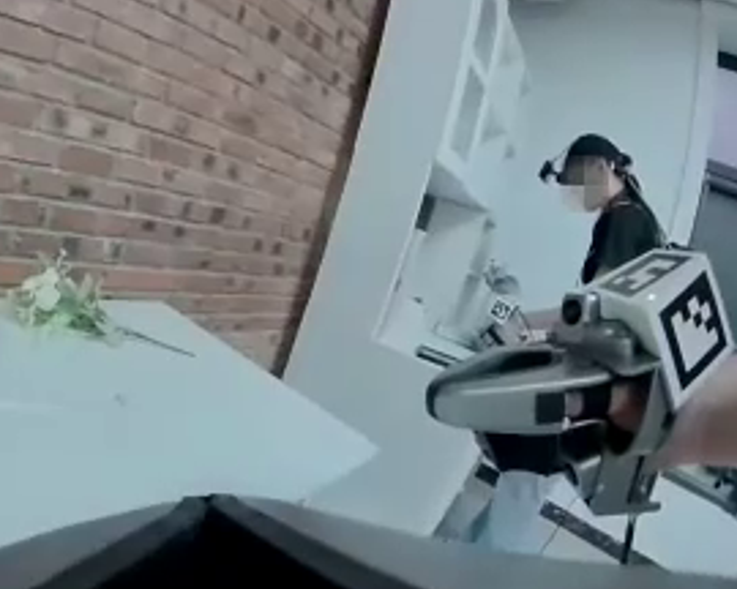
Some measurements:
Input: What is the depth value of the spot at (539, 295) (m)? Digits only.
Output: 2.08
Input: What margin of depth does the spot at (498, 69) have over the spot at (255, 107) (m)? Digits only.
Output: 0.50
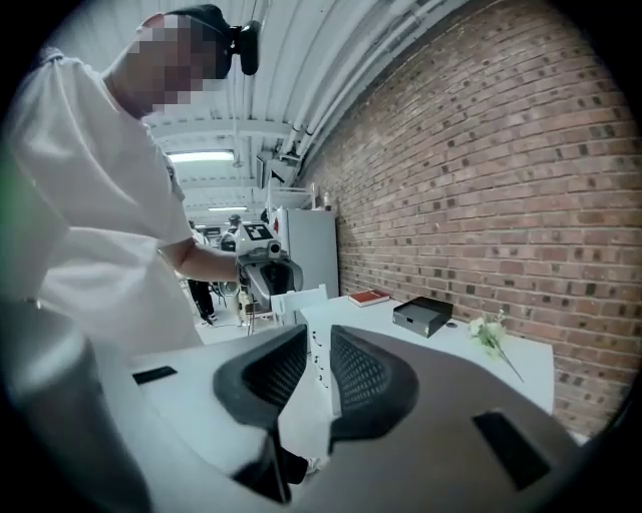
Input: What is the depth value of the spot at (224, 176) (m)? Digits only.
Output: 2.99
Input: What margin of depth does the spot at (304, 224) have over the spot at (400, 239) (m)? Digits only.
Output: 0.50
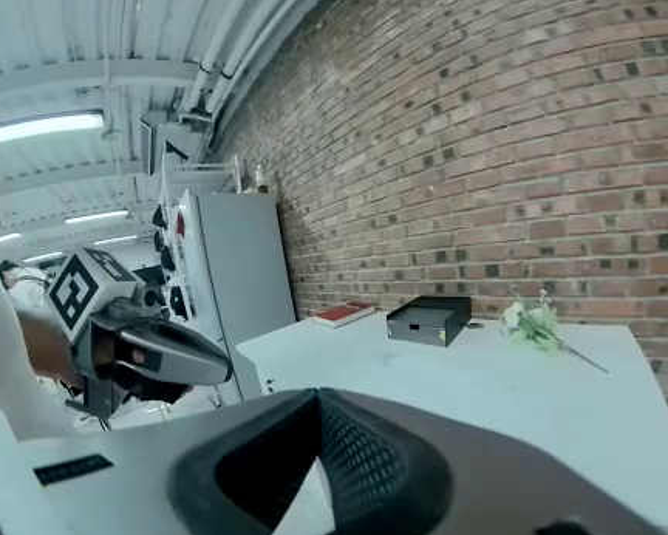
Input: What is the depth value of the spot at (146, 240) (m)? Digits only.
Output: 3.67
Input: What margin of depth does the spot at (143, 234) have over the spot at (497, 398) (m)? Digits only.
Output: 3.26
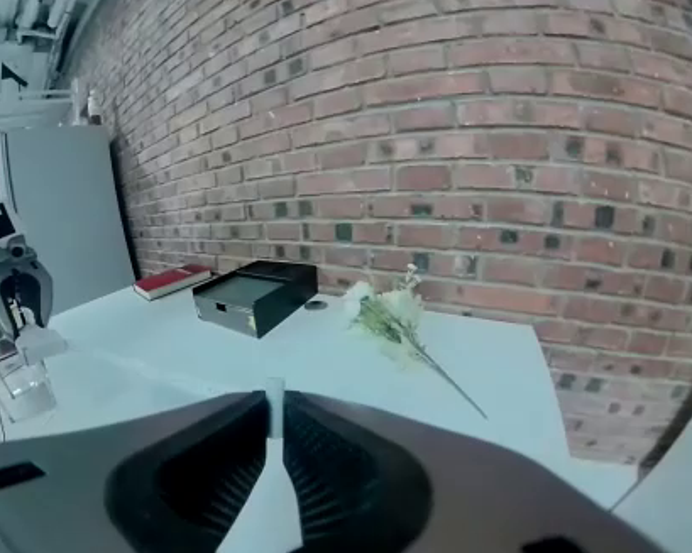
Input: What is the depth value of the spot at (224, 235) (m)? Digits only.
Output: 0.77
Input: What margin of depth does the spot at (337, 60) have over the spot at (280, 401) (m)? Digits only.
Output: 0.36
